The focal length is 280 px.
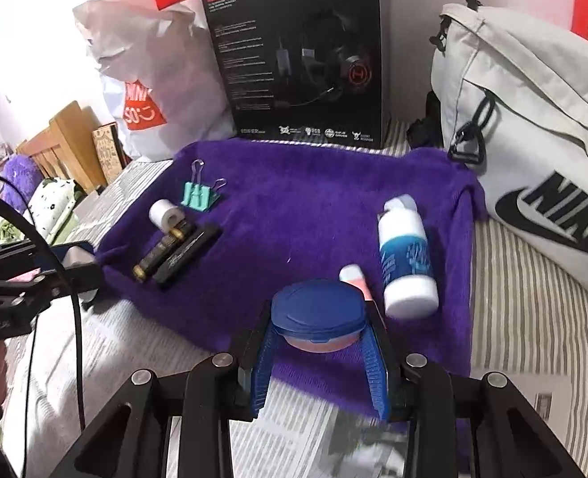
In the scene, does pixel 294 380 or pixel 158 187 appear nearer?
pixel 294 380

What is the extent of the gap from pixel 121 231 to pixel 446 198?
326 millimetres

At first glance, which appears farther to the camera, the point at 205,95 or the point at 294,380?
the point at 205,95

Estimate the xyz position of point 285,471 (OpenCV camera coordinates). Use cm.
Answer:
(-1.0, 14.5, 12.6)

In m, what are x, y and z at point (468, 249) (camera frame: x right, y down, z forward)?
(0.122, 0.007, 0.166)

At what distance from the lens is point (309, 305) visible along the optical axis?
104 mm

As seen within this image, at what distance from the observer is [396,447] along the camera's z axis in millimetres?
123

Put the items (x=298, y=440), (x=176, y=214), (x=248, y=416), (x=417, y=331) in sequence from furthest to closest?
(x=176, y=214) > (x=417, y=331) > (x=298, y=440) > (x=248, y=416)

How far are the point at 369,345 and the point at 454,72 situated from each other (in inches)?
8.59

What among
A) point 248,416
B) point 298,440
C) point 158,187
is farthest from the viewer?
point 158,187

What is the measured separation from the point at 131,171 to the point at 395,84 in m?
0.45

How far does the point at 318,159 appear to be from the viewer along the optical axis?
0.27 m

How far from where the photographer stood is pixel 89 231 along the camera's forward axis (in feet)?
1.09

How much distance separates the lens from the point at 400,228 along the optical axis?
0.600ft

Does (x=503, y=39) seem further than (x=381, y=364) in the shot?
Yes

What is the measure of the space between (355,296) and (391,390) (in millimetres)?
43

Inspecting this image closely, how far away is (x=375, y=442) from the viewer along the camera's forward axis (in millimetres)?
129

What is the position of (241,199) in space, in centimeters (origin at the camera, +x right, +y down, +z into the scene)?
(-5.7, -4.3, 29.0)

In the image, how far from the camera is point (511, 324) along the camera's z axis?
6.04 inches

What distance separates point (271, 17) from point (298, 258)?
25.9 centimetres

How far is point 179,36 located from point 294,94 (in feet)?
0.59

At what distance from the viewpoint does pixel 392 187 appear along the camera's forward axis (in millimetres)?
246

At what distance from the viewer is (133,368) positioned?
0.19m
